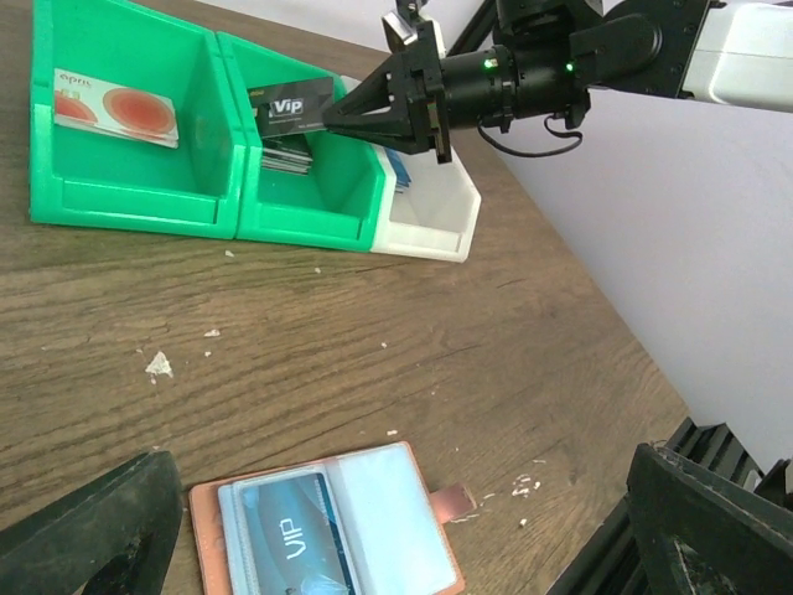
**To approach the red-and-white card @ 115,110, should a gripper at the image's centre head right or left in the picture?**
left

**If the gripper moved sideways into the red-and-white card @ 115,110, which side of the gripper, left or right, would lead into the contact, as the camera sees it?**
left

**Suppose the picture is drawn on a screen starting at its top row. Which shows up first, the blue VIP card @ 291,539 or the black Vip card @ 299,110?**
the black Vip card

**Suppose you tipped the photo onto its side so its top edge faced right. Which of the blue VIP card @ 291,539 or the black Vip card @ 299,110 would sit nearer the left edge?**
the blue VIP card

